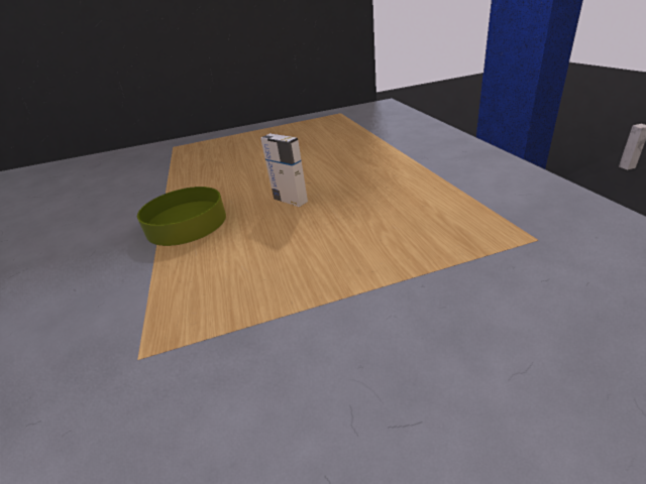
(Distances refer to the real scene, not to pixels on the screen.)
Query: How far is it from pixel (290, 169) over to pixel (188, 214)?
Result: 13.2 cm
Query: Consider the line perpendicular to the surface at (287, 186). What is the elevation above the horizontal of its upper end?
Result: 0°
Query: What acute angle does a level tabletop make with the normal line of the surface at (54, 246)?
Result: 90°
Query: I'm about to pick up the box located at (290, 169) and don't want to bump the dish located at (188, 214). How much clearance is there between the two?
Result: 5.9 cm
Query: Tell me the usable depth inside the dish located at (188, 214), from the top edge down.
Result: 1.9 cm
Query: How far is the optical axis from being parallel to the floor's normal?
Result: 57°
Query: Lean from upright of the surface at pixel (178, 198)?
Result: 1°
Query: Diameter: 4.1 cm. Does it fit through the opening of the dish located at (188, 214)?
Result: yep
